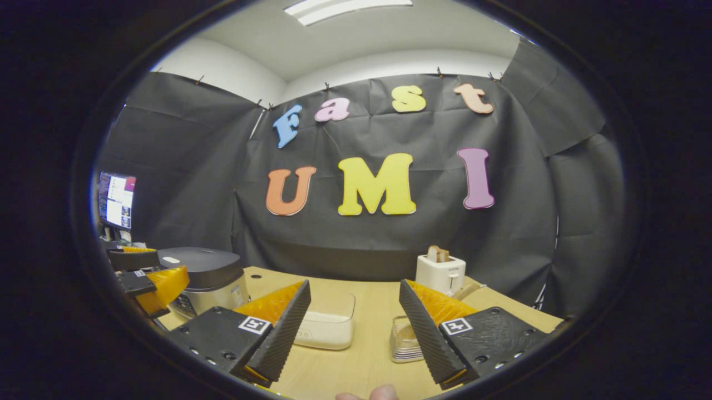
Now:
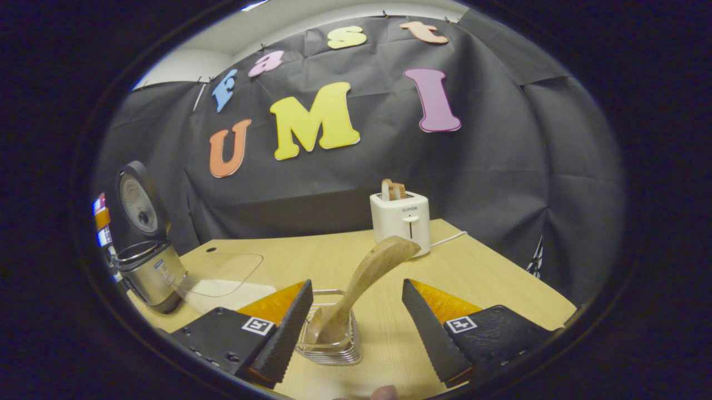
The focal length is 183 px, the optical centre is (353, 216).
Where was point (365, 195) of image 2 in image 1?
[414, 255]
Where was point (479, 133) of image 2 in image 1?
[507, 207]
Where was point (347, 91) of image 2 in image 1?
[409, 164]
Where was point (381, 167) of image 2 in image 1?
[429, 235]
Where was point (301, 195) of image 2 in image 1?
[357, 248]
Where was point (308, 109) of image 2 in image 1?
[374, 174]
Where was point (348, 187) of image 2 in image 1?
[400, 248]
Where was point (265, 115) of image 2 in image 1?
[330, 168]
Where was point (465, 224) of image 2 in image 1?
[486, 280]
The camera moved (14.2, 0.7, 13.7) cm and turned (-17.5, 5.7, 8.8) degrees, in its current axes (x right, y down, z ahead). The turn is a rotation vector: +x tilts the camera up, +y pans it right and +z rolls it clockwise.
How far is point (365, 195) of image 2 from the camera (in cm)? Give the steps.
Match in image 1: (414, 255)
Lens distortion: too large to triangulate
Depth by eye ≈ 64.1 cm
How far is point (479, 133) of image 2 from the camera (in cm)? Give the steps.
Match in image 1: (507, 207)
Lens distortion: too large to triangulate
Depth by eye ≈ 47.6 cm
